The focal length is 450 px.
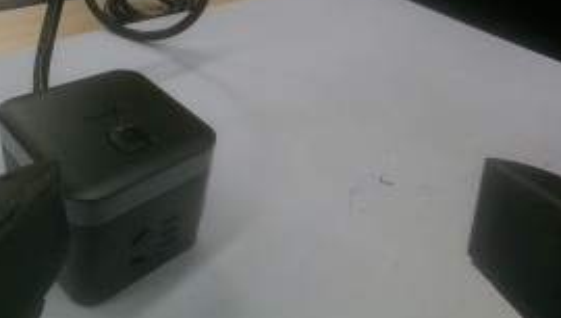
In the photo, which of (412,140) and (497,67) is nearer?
(412,140)

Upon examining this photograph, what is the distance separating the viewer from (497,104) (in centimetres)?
37.4

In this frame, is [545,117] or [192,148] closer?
[192,148]

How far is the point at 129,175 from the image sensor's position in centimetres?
13.5

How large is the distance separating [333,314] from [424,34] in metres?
0.355

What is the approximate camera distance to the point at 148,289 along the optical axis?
0.559ft

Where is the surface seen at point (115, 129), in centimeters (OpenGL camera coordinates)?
(-5.6, 1.0, -14.7)

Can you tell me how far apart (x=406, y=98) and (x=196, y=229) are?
217mm

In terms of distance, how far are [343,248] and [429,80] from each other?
21.7 cm

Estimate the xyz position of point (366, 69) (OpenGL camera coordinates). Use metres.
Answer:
(0.068, 0.072, -0.370)

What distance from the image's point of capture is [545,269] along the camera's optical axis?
8.1cm

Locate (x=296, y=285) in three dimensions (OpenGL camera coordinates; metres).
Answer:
(0.006, -0.053, -0.191)

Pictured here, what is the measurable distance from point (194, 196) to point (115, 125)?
3.9 centimetres

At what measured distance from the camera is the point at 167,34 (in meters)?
0.309

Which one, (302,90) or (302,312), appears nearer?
(302,312)

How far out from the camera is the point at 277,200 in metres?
0.228

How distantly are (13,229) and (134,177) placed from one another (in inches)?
2.79

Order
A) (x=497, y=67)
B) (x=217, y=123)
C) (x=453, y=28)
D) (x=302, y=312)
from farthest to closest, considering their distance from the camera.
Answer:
(x=453, y=28) → (x=497, y=67) → (x=217, y=123) → (x=302, y=312)

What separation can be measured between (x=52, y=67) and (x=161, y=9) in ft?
0.473

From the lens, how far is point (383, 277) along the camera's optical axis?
0.208 meters

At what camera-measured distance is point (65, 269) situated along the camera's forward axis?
0.150 metres

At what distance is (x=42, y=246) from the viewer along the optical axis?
7.4cm

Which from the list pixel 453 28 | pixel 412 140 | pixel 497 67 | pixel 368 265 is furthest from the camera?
pixel 453 28
